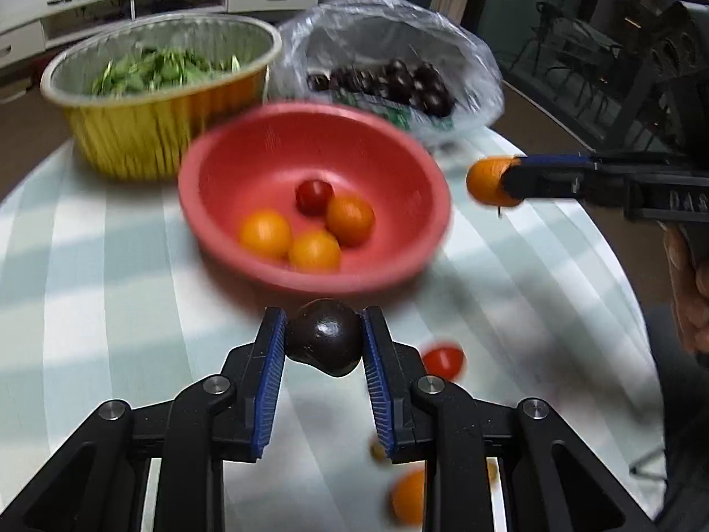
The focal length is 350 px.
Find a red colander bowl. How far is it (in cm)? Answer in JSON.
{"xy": [246, 166], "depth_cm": 29.3}
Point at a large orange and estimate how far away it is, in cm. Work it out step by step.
Pixel: (350, 217)
Edge pixels: (350, 195), (350, 246)
Span in the image = 246 − 195 = 51 px
True span ≈ 3.9 cm
Depth = focal length × true span / span in the image = 350 × 3.9 / 51 = 26.8 cm
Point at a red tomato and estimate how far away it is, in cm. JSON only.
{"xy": [444, 361], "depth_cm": 19.2}
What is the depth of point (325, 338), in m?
0.110
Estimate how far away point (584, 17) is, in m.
1.720
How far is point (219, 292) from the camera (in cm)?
23.3
